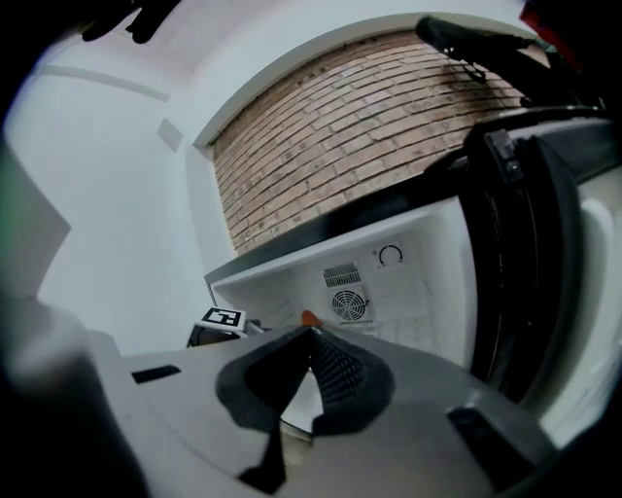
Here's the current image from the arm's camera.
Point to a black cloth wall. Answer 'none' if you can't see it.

none

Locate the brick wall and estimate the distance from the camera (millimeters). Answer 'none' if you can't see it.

(369, 135), 439 mm

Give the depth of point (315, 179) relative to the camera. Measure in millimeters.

about 542 mm

